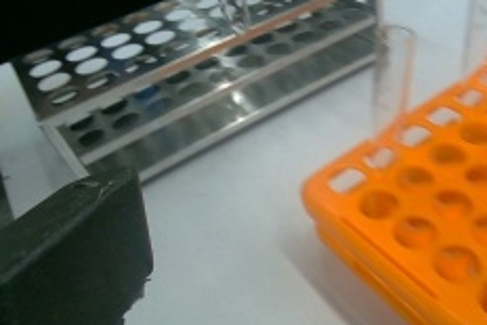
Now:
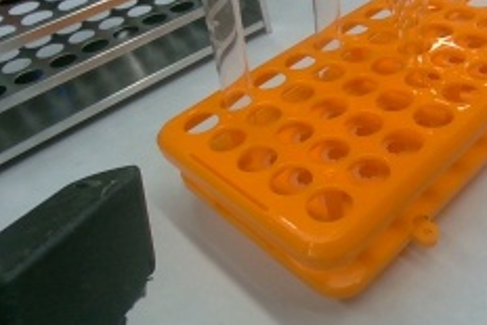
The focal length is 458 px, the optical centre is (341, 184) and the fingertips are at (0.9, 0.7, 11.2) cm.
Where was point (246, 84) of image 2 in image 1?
[387, 138]
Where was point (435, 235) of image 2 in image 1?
out of view
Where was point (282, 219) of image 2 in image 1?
[455, 312]
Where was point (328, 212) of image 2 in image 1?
out of view
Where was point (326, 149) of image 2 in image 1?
out of view
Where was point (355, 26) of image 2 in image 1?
out of view
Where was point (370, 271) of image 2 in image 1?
out of view
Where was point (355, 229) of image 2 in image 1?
out of view
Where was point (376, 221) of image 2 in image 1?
out of view
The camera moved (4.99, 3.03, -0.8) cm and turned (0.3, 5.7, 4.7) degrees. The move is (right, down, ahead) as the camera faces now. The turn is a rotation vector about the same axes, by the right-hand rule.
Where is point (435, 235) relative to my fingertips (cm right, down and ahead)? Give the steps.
Same point in image 1: out of view, so can't triangulate
Depth ≈ 20.2 cm
Right of the camera = (x - centre x) × depth / focal length = (435 - 341) × 20.2 / 458 = 4.1 cm
Down from the camera = (y - centre y) × depth / focal length = (235 - 184) × 20.2 / 458 = 2.2 cm
From the fingertips = (right, down, depth) - fingertips = (4.1, 2.2, 20.2) - (0.9, 0.7, 11.2) = (3.2, 1.5, 9.0) cm
Would closing now pinch that exact spot? no
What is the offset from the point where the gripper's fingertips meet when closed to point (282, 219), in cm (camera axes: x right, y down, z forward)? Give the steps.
Same point in image 1: (455, 312)
Lens distortion: small
Without the rotation = (455, 312) rotated by (-0.3, -5.7, -4.7) degrees = (418, 304)
Parallax in x = 418 - 282 = 136 px
Pixels from centre = 418 - 341 = 77 px
Depth = (focal length × move right - pixels from centre × move ahead) / parallax = (458 × 4.99 - 77 × (-0.8)) / 136 = (2285.42 - (-61.6)) / 136 = 2347.02 / 136 = 17.3 cm
Right of the camera = (x - centre x) × depth / focal length = (282 - 341) × 17.3 / 458 = -2.2 cm
Down from the camera = (y - centre y) × depth / focal length = (219 - 184) × 17.3 / 458 = 1.3 cm
From the fingertips = (right, down, depth) - fingertips = (-2.2, 1.3, 17.3) - (0.9, 0.7, 11.2) = (-3.1, 0.6, 6.1) cm
Would closing now pinch that exact spot? no
